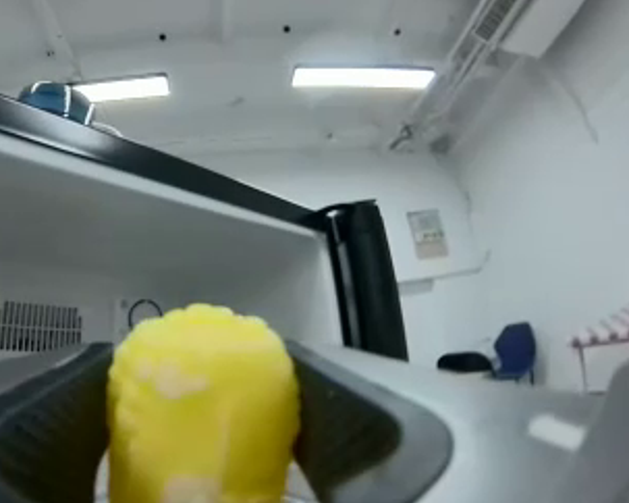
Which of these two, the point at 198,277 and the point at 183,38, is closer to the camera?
the point at 198,277

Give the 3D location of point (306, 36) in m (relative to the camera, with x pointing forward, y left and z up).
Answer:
(2.465, -0.051, 1.880)

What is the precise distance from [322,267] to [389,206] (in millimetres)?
4086

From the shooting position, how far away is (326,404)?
10.1 centimetres

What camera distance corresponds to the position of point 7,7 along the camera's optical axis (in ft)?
3.572

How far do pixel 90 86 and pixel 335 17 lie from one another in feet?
7.057

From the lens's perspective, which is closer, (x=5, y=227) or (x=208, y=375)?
(x=208, y=375)

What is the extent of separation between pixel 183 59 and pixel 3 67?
1.756 m

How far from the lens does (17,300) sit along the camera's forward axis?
21.1 cm

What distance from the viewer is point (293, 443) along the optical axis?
11.6cm

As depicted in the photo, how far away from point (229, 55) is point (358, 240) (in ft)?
9.317

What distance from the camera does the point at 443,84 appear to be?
334.9 centimetres

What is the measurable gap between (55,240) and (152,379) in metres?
0.176

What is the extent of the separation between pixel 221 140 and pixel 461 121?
3.283 metres

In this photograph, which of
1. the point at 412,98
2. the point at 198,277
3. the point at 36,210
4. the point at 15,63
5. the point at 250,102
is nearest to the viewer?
the point at 36,210

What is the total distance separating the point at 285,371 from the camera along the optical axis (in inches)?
4.43

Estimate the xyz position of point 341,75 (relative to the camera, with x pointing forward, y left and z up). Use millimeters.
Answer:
(2340, -289, 1358)

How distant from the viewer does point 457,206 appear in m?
4.524

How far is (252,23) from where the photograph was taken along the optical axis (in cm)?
217.8

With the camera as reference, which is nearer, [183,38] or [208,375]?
[208,375]

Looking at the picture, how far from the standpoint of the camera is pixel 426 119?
153.30 inches

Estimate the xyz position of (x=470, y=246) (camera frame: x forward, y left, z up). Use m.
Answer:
(4.412, -2.095, 0.021)

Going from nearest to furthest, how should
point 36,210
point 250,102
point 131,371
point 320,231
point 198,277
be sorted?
1. point 131,371
2. point 36,210
3. point 320,231
4. point 198,277
5. point 250,102
